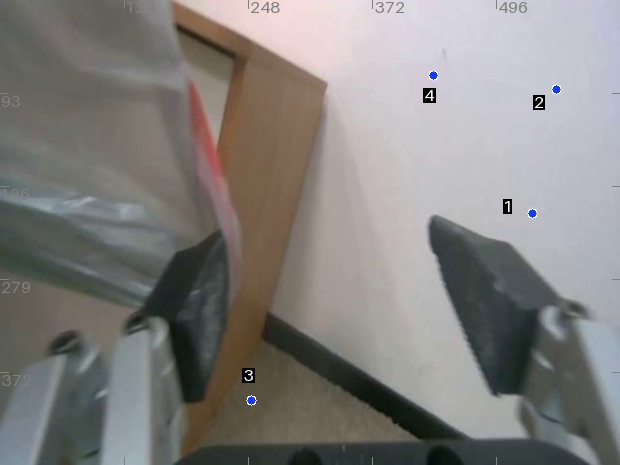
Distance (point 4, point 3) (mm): 554
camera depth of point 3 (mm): 599
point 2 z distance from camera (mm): 499
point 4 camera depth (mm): 540
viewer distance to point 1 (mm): 547
